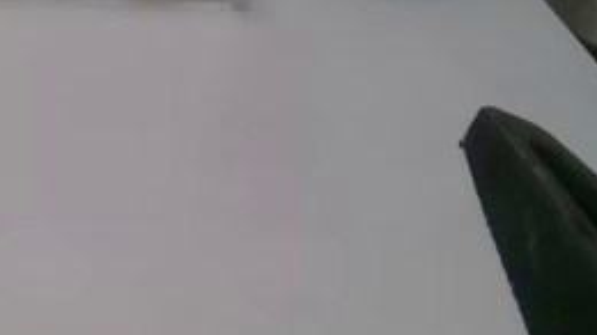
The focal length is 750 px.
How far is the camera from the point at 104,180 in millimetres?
325

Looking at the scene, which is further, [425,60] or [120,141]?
[425,60]

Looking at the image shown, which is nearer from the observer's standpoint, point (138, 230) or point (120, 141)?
point (138, 230)

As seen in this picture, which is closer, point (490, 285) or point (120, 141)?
point (490, 285)

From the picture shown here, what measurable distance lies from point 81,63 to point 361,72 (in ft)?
0.503

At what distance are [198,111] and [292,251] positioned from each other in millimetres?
100

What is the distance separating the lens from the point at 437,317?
0.303 m

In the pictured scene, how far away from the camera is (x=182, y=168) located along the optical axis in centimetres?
34.0

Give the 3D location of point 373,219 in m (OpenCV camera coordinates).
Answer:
(0.030, 0.022, 0.338)

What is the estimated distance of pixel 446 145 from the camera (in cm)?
38.9

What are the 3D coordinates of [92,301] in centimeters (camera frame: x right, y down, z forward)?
(-7.7, 5.1, 27.4)

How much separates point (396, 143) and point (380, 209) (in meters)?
0.051

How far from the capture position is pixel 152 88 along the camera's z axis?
15.09 inches

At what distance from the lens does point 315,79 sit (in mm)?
415

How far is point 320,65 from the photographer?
0.426 m

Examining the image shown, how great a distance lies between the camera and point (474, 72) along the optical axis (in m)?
0.445

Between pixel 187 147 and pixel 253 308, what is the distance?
0.097m

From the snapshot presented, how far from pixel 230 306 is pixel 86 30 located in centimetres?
20.7

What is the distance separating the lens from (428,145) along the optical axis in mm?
386

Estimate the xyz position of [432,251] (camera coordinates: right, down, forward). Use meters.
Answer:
(0.053, 0.035, 0.331)

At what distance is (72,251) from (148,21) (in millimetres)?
186

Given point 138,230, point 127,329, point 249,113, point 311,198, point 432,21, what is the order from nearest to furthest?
point 127,329 → point 138,230 → point 311,198 → point 249,113 → point 432,21

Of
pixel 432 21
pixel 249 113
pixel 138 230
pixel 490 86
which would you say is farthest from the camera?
pixel 432 21
